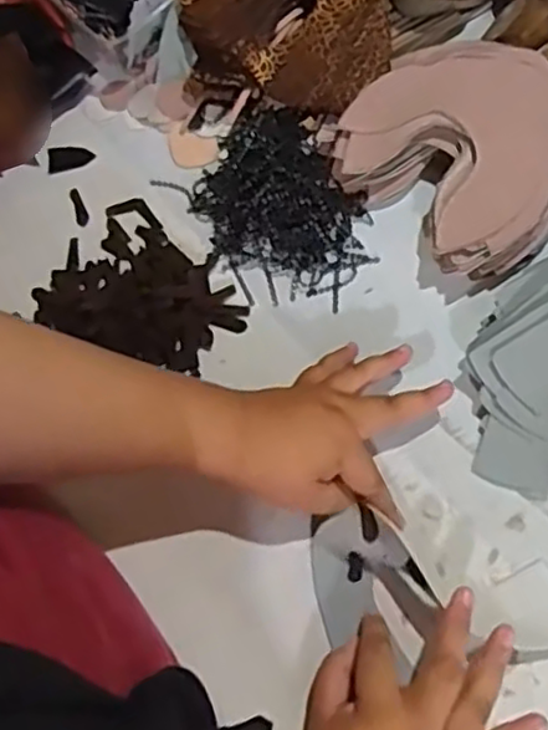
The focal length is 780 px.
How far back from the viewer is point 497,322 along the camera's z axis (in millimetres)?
599

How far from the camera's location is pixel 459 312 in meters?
0.64

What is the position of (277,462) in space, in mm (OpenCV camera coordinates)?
(3, 59, 530)

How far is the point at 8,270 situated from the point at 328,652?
1.335 feet

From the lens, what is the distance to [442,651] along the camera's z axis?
0.51 meters

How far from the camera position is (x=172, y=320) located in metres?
0.64

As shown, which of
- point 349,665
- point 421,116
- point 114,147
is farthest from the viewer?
point 114,147

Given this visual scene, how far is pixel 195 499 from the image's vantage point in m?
0.59

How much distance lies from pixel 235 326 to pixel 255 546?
0.562 feet

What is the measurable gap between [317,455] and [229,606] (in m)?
0.13

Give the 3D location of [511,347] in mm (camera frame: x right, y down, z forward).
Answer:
(178, -16, 587)

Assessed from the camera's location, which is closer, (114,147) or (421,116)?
(421,116)

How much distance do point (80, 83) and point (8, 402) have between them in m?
0.42

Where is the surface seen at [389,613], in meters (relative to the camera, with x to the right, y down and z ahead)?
(0.081, 0.166, 0.582)

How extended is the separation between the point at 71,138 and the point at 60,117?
0.03 metres

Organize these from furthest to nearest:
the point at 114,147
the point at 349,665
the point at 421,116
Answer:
1. the point at 114,147
2. the point at 421,116
3. the point at 349,665

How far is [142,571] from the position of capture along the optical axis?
601 mm

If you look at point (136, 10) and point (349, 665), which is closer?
point (349, 665)

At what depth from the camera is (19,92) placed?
0.73m

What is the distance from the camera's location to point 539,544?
0.59 meters

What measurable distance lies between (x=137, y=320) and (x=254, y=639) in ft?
0.81

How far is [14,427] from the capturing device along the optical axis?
0.44m
